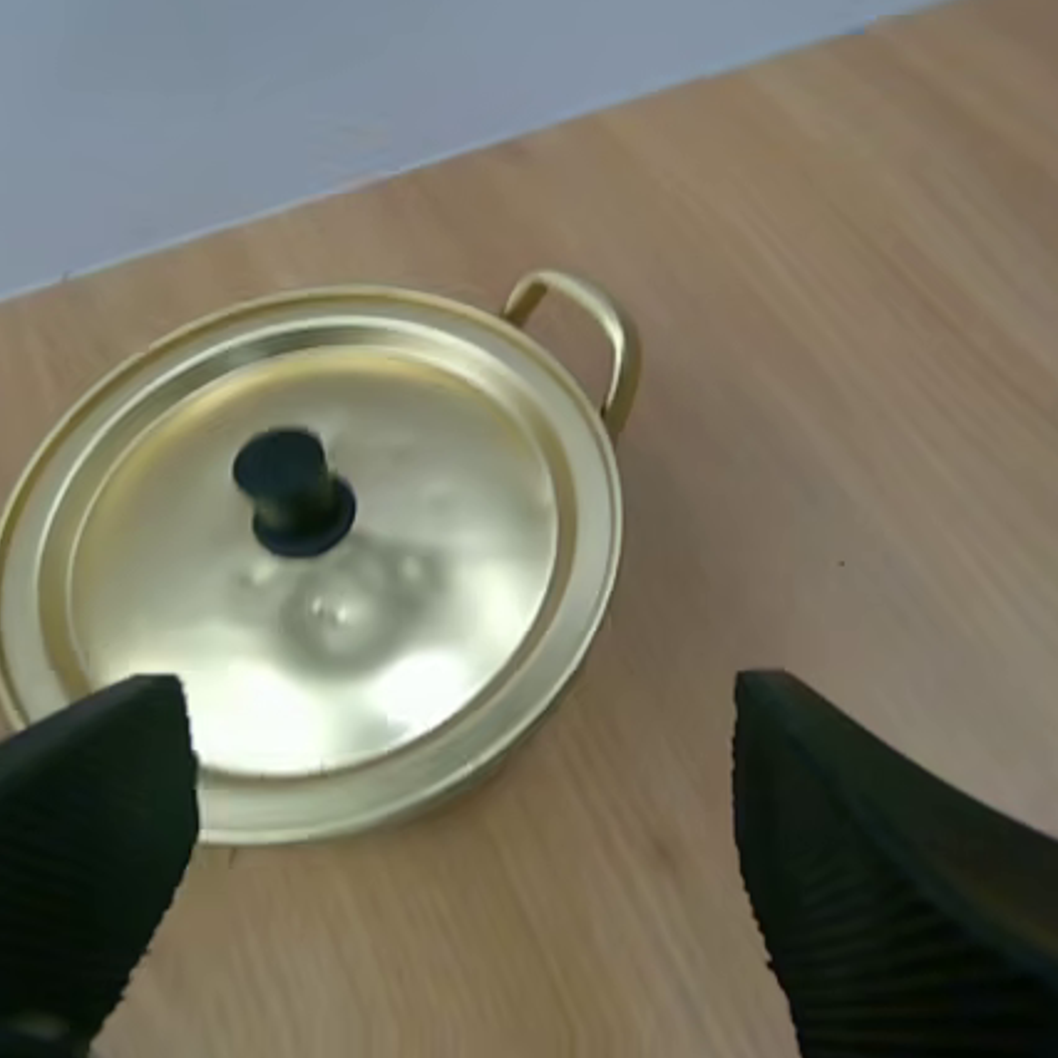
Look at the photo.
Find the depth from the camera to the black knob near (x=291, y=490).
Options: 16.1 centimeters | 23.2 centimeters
23.2 centimeters
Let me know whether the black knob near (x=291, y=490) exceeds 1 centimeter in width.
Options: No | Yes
Yes
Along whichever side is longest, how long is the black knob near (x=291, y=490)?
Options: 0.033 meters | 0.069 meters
0.033 meters
